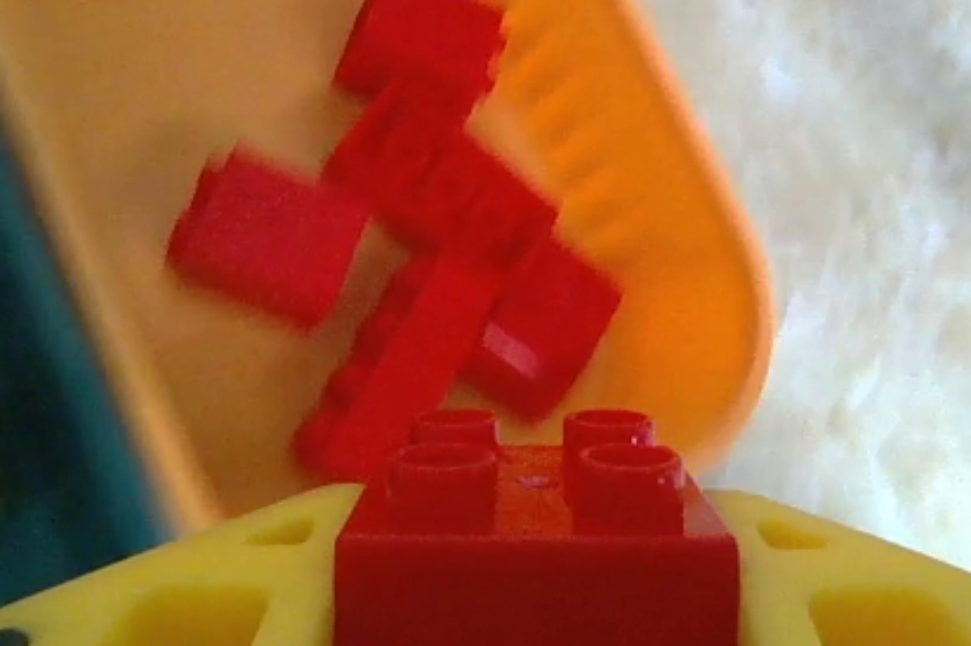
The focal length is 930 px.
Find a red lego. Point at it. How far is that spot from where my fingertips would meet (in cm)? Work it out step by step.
Where the fingertips would meet: pixel (534, 539), depth ≈ 9.4 cm
Red lego: pixel (524, 616), depth ≈ 6.8 cm
Forward = object depth - fingertip depth = 6.8 - 9.4 = -2.6 cm
Right of the fingertips ≈ -0.1 cm
Down from the fingertips ≈ -0.4 cm
Total distance = sqrt(forward^2 + right^2 + down^2) = sqrt((-2.6)^2 + (-0.1)^2 + (-0.4)^2) = 2.6 cm
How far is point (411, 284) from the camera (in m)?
0.249
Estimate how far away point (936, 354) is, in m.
0.367
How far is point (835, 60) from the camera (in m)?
0.400
